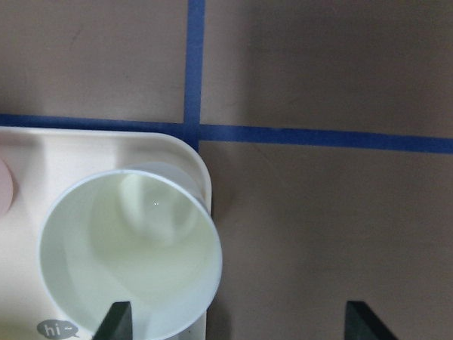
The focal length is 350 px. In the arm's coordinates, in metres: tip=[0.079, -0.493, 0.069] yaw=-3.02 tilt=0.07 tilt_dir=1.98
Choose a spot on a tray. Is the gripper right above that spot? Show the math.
Tray: at (45, 159)
Spot straight below the gripper: (231, 247)
Error right in the image ≈ -0.114 m
Error up in the image ≈ 0.062 m
Image right, in the arm's axes = (cos(yaw), sin(yaw)) = (cos(-3.02), sin(-3.02)) = (-0.993, -0.121)
Image up, in the arm's axes = (-sin(yaw), cos(yaw)) = (0.121, -0.993)
Move = error right × image right + error up × image up = -0.114 × (-0.993, -0.121) + 0.062 × (0.121, -0.993) = (0.121, -0.048) m
New position = tip + move = (0.079, -0.493) + (0.121, -0.048) = (0.200, -0.541) m
Length of the move = √(0.121² + (-0.048)²) = 0.130 m
Lined up (within 0.02 m)? 0.130 ≥ 0.02, so no
